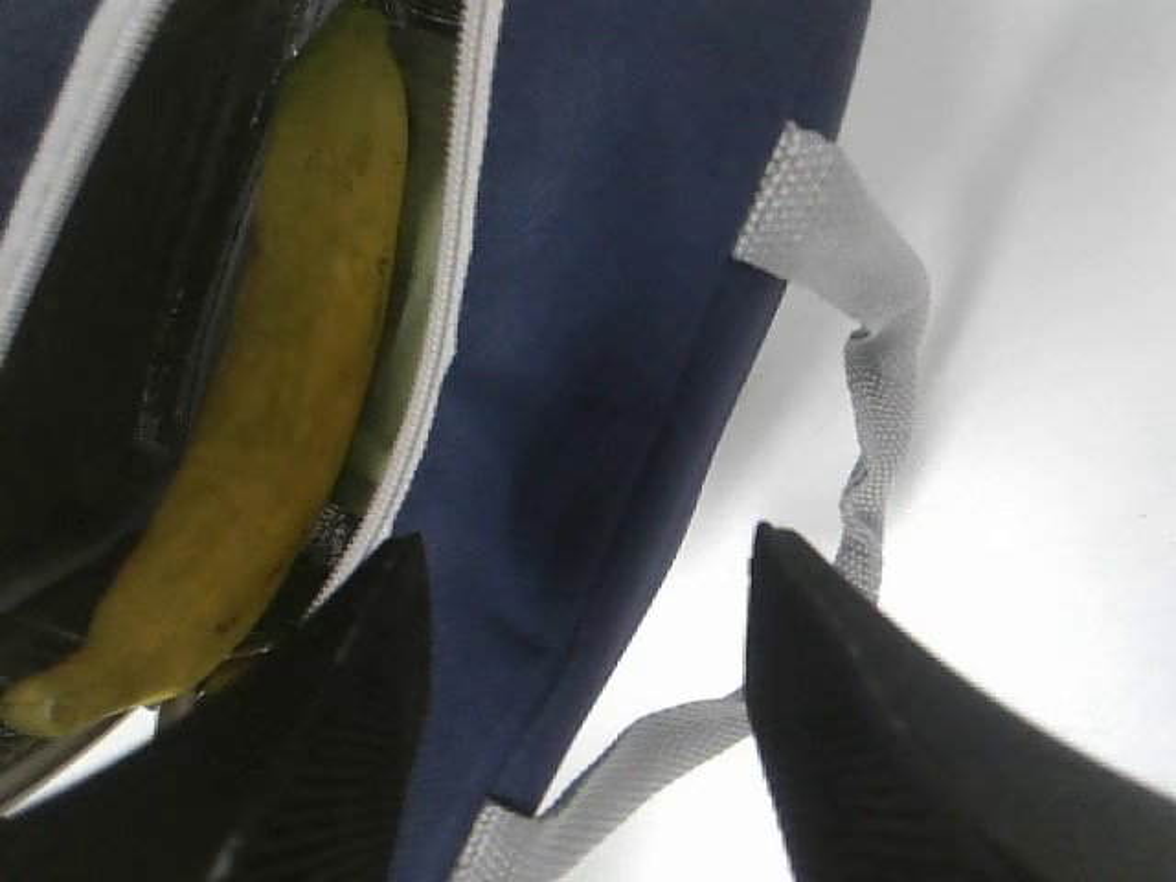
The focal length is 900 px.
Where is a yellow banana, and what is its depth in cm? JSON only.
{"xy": [190, 592], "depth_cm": 22.5}
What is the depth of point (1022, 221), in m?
0.281
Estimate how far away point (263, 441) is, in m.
0.247
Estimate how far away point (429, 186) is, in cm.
27.1
